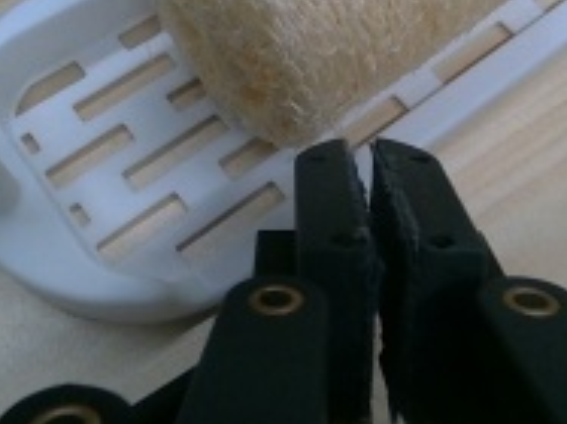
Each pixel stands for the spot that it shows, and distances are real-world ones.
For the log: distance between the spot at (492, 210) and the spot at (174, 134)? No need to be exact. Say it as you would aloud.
Sixty-four millimetres.
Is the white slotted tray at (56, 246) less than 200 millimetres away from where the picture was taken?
Yep.
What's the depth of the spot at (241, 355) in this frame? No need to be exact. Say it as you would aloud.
Sixty-three millimetres.
